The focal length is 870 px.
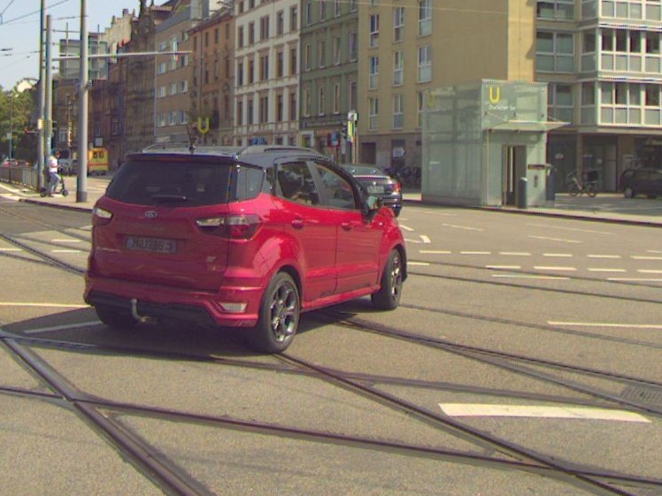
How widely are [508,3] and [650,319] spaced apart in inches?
1605

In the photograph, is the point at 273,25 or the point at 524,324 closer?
the point at 524,324

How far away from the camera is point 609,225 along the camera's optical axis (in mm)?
21181

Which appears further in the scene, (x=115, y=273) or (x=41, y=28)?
(x=41, y=28)

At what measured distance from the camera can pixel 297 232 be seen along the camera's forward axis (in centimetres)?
751

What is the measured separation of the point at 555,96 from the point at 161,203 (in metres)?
45.9

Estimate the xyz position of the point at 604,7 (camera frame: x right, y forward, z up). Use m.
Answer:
(14.20, 48.55, 12.32)

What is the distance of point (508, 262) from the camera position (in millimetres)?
13665

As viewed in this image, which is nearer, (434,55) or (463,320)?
(463,320)

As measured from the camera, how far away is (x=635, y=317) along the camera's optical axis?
9222 millimetres

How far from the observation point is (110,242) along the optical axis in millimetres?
6388

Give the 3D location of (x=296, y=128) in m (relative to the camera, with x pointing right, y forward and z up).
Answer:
(-2.78, 69.49, 9.12)

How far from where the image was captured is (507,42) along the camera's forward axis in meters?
47.6

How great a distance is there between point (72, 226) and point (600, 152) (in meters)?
48.1

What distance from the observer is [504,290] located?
34.9 ft

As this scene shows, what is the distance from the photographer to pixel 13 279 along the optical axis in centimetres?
989

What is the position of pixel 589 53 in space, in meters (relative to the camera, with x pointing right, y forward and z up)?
(13.42, 48.76, 9.99)

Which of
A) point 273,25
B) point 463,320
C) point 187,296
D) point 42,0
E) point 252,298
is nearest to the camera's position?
point 187,296

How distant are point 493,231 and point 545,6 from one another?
3398 cm

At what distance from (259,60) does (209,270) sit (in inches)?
2781

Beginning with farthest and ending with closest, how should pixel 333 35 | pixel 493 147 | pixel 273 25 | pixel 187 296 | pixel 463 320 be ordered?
pixel 273 25 > pixel 333 35 > pixel 493 147 > pixel 463 320 > pixel 187 296

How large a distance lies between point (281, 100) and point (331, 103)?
8.31m

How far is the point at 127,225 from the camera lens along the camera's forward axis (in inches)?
249
